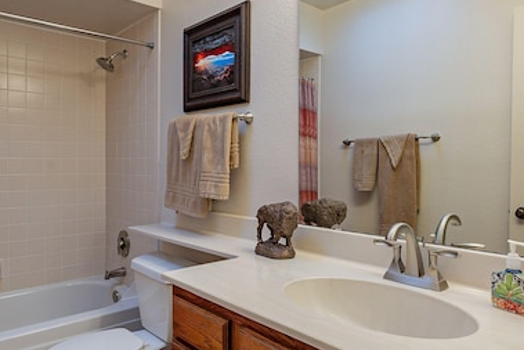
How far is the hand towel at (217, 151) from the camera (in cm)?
166.0
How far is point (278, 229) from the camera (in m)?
1.361
